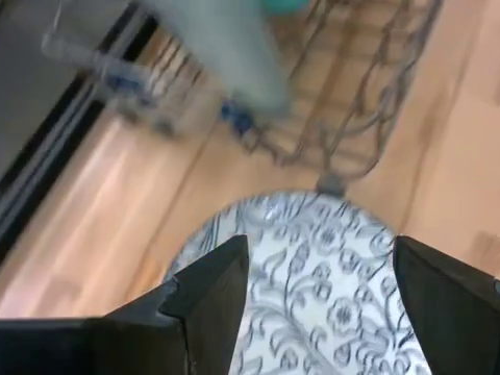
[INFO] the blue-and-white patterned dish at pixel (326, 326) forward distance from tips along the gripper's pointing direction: 112 millimeters
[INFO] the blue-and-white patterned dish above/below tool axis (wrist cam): down by 132 millimeters
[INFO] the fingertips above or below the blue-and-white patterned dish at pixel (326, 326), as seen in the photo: above
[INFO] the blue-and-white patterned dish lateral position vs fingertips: right by 17 millimeters
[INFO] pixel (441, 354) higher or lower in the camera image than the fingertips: lower
